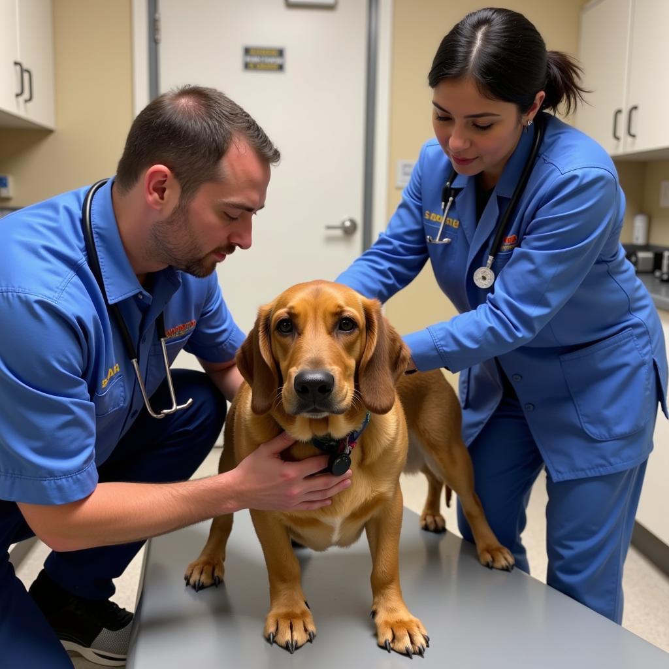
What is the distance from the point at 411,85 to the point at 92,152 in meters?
1.85

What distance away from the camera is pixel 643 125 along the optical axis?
3248 millimetres

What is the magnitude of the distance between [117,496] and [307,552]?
0.67 meters

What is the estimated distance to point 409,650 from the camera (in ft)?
4.39

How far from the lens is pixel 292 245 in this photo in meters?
3.99

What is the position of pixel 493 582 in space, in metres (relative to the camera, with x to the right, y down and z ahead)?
(0.39, 0.61, 1.66)

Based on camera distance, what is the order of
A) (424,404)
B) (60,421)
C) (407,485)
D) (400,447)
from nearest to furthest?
1. (60,421)
2. (400,447)
3. (424,404)
4. (407,485)

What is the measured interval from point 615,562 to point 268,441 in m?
0.98

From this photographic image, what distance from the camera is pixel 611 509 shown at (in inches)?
67.0

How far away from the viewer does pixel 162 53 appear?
12.2 feet

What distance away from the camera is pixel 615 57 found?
3504mm

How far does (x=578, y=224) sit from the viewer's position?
148 cm

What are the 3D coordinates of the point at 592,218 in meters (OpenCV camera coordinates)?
(0.56, -0.25, 1.48)

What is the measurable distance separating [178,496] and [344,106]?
306 cm

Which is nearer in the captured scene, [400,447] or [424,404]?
[400,447]

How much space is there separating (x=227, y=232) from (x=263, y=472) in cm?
51

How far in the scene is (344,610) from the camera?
4.96 ft

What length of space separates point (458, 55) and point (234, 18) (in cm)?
266

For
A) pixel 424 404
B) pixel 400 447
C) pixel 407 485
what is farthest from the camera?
pixel 407 485

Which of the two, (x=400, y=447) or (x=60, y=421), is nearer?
(x=60, y=421)

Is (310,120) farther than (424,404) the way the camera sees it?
Yes

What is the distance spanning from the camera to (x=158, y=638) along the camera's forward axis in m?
1.39

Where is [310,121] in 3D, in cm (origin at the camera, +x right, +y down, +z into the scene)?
(-14, -122, 389)
